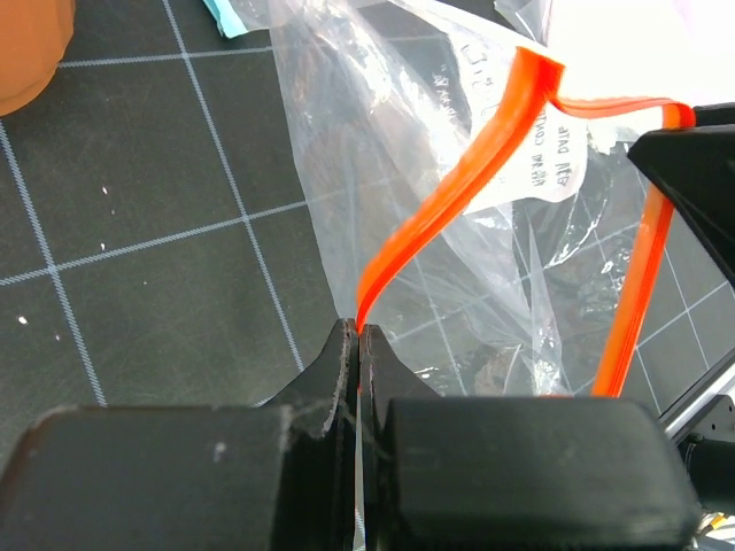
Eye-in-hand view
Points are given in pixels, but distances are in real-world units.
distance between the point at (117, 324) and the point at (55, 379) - 0.037 m.
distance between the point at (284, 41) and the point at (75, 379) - 0.245 m.
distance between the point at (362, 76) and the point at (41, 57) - 0.188 m.
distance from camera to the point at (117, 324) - 0.236 m.
